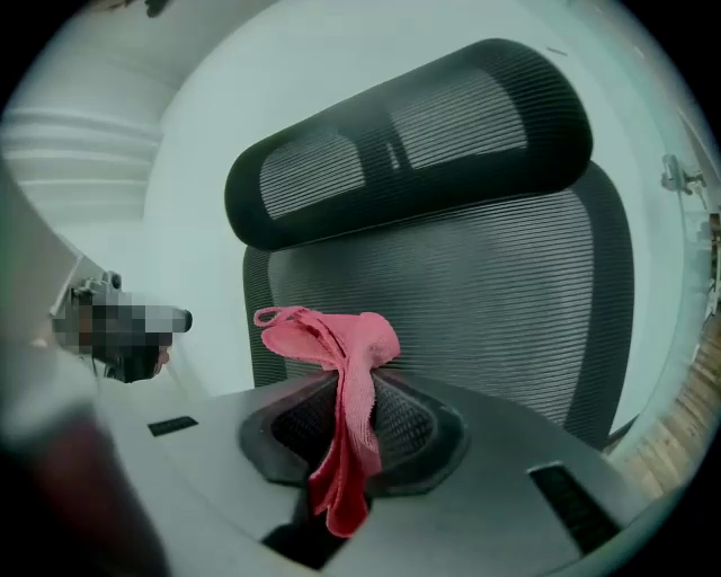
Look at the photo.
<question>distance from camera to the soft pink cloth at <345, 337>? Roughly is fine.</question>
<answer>Looks like 10 cm.</answer>
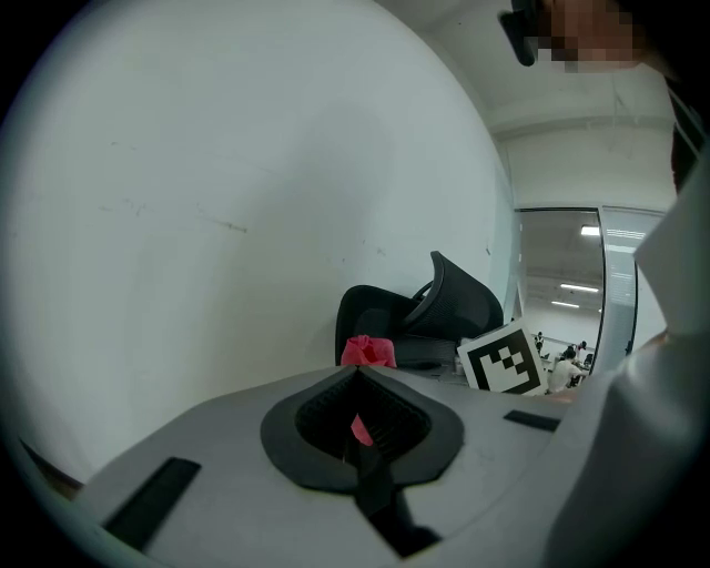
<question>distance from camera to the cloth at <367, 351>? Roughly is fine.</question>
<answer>Looks like 20 cm.</answer>
